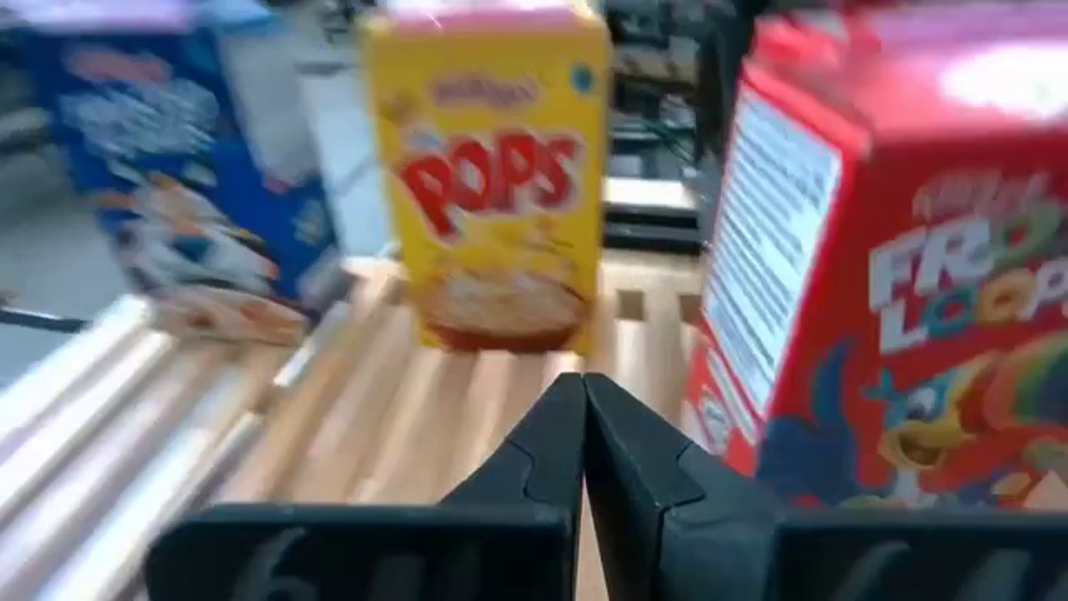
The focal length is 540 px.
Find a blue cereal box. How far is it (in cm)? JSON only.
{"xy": [164, 75], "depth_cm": 16.8}
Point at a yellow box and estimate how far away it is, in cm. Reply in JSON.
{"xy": [491, 77], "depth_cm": 15.8}
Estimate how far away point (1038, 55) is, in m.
0.101
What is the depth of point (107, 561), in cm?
15.4
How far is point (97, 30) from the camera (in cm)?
16.2
